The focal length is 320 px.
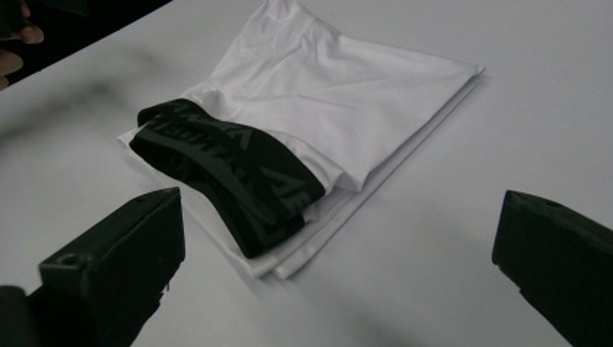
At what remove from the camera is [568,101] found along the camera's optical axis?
20.1 cm

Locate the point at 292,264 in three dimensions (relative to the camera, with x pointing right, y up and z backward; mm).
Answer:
(-7, -49, -172)

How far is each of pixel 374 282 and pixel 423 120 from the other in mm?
119

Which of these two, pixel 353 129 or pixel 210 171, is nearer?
pixel 210 171

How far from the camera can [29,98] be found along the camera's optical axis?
40.3cm

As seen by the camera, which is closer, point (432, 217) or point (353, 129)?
point (432, 217)

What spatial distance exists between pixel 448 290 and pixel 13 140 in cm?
43.4

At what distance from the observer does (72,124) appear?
33.3 cm

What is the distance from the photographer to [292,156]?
187 mm

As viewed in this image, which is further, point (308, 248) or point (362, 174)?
point (362, 174)

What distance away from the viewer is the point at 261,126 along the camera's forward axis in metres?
0.251

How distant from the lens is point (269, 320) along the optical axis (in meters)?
0.156

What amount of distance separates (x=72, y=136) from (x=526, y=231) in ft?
1.245

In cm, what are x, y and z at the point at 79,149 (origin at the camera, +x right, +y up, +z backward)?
(-21.4, 2.3, -29.7)

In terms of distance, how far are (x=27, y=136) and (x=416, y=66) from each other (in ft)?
1.315

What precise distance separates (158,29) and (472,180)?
18.47 inches

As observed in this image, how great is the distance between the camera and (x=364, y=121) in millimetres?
230

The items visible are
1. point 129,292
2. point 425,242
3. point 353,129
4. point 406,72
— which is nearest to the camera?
point 129,292

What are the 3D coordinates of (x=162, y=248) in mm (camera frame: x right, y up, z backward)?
(-35, -18, -77)

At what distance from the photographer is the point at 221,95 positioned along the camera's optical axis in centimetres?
29.6

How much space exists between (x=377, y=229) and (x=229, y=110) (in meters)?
0.170

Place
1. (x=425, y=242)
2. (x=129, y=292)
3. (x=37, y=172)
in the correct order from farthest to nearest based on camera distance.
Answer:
(x=37, y=172)
(x=425, y=242)
(x=129, y=292)

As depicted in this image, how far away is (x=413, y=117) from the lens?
22.1 centimetres
